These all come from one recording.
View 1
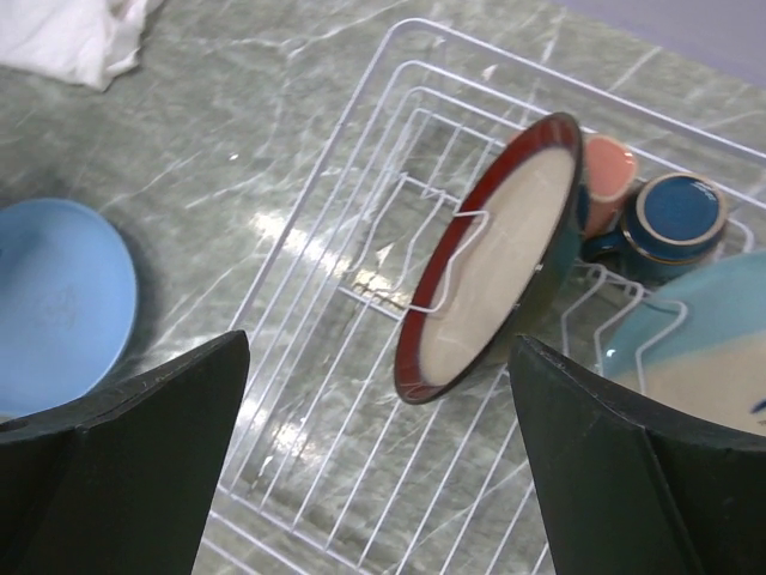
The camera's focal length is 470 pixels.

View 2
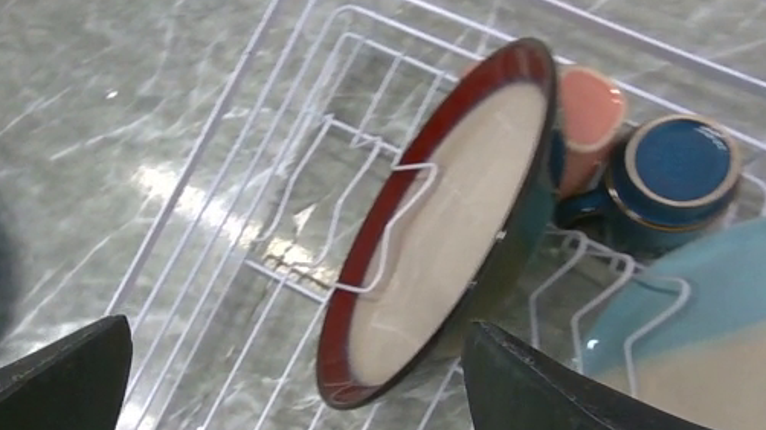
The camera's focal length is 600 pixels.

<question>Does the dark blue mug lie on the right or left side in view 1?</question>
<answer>right</answer>
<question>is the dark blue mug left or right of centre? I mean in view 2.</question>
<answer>right</answer>
